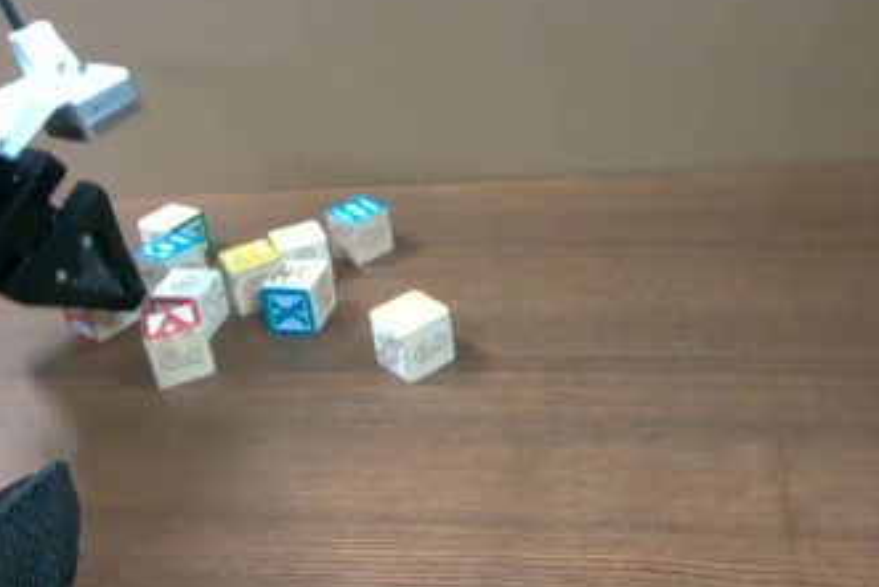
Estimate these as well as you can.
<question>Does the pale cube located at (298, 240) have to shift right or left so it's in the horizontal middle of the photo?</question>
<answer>Right.</answer>
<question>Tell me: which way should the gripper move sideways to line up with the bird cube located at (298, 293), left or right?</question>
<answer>Left.</answer>
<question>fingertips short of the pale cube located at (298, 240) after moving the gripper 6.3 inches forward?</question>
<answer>Yes.</answer>
